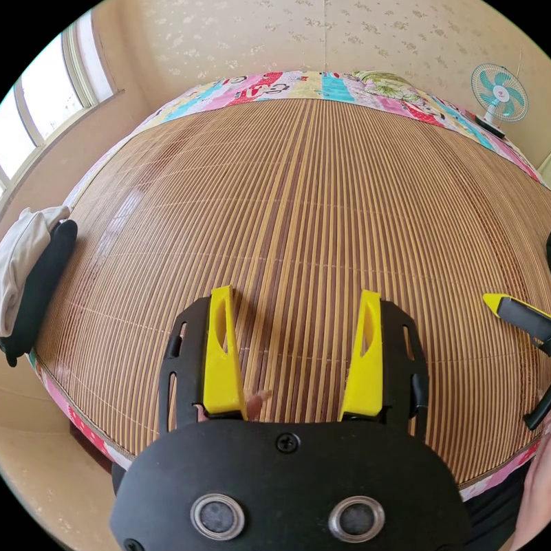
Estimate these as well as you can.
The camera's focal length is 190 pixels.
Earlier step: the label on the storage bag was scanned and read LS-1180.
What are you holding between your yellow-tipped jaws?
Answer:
Nothing, the jaws are empty.
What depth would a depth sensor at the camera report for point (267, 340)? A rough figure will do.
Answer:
130 mm.
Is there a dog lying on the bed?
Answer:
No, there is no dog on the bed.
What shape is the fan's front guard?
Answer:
The fan's front guard is round.
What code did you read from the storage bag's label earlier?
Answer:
The storage bag's label read LS-1180.
